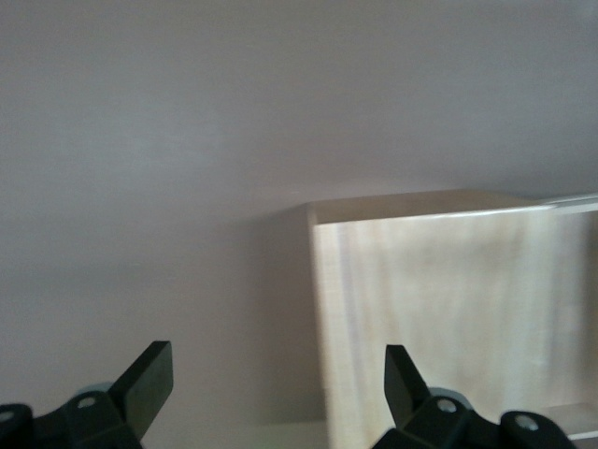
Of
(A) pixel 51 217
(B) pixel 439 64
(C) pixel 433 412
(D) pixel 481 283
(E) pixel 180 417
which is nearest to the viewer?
(C) pixel 433 412

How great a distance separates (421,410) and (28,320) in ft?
2.459

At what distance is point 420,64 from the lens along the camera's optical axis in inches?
22.02

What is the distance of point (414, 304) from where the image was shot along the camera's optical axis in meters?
0.408

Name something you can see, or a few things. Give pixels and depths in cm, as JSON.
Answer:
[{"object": "cabinet", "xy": [448, 308], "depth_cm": 40.8}]

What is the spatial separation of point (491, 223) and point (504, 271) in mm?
59

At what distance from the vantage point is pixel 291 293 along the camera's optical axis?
627mm

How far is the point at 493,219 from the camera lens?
38.9 centimetres

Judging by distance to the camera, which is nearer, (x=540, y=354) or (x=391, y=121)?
(x=540, y=354)

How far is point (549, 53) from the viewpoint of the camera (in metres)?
0.558

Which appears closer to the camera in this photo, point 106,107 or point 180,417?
point 106,107

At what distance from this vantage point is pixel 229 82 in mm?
563

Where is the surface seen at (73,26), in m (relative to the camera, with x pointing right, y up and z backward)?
(-0.349, 0.308, -0.548)

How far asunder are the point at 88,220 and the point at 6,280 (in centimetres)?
18.7

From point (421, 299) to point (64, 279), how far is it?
23.15 inches

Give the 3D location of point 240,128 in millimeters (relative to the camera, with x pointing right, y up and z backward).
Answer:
(-98, 159, -576)

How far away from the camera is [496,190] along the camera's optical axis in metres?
0.597

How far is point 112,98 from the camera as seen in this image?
1.861 ft
